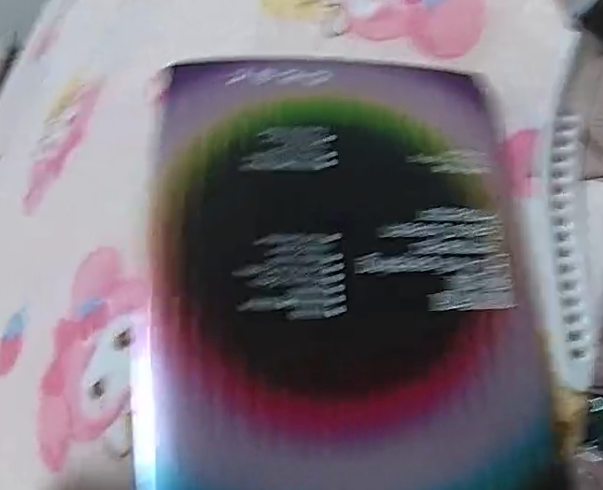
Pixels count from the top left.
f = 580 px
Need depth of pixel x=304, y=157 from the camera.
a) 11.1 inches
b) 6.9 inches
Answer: b
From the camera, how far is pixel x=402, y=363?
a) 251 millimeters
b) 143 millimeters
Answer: b
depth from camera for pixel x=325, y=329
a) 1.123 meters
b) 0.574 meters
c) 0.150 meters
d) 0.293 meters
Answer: c
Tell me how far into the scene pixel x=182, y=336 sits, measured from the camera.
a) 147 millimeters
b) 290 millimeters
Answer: a
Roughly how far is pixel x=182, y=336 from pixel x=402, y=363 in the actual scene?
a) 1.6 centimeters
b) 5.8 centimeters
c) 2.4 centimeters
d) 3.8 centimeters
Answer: b
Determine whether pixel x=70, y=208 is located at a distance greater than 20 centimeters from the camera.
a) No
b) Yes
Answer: b
